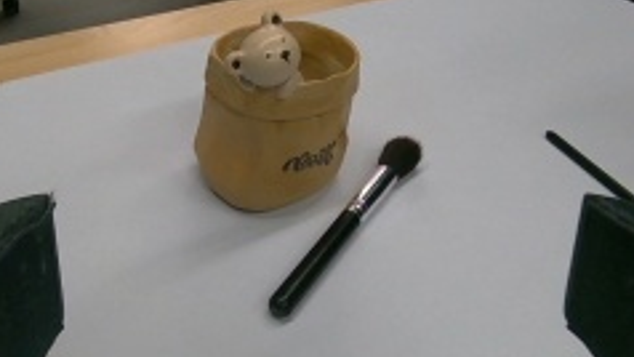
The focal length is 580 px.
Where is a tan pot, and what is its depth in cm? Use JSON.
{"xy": [270, 139], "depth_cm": 28.1}
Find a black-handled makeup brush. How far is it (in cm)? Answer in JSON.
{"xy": [400, 158], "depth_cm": 33.4}
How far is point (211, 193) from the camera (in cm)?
32.2
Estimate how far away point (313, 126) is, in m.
0.285
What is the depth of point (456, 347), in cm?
25.5
